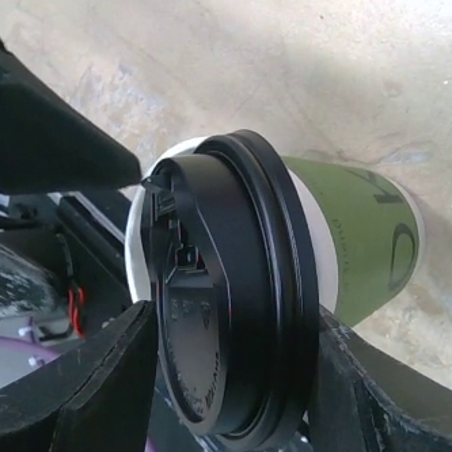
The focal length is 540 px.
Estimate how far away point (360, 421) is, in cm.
8.0
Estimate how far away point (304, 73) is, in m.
0.272
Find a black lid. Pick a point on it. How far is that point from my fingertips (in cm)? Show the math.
Where the fingertips would meet: at (227, 313), depth ≈ 14.9 cm
Black lid: at (226, 232), depth ≈ 12.0 cm
Forward = object depth - fingertip depth = 12.0 - 14.9 = -2.9 cm
Right of the fingertips ≈ 0.0 cm
Down from the fingertips ≈ -2.1 cm
Distance = √(forward² + right² + down²) = √((-2.9)² + 0.0² + (-2.1)²) = 3.6 cm
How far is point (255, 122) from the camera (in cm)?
29.8
